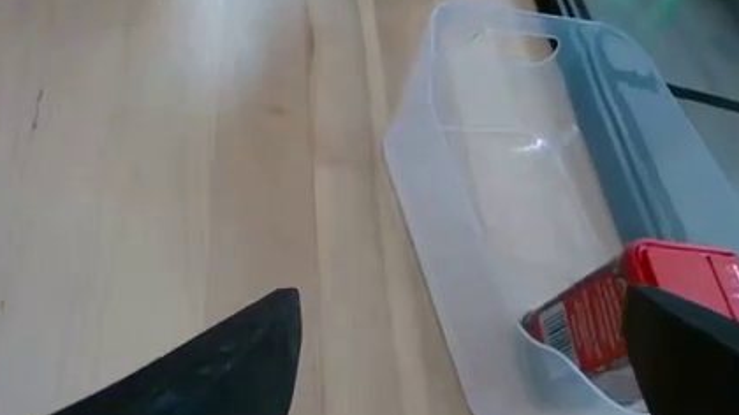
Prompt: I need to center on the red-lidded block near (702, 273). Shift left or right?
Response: Looks like right.

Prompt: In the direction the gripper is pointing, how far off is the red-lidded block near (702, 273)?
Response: 0.112 m forward.

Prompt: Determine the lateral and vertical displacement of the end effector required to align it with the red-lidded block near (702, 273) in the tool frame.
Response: Shift 0.108 m right and 0.043 m down.

